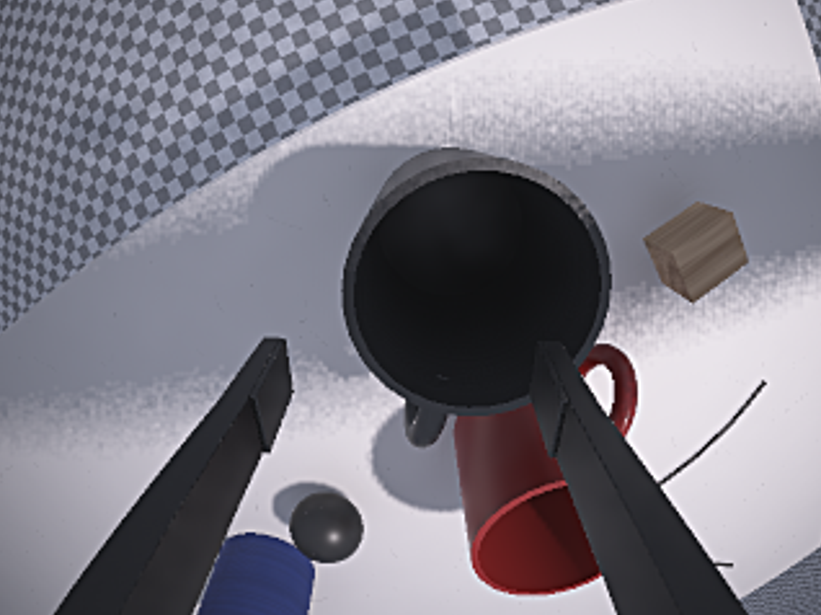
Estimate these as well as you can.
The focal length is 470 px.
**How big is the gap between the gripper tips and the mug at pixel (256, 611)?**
0.214 metres

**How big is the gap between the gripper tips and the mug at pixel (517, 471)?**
0.084 metres

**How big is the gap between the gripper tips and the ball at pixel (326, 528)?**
0.160 metres

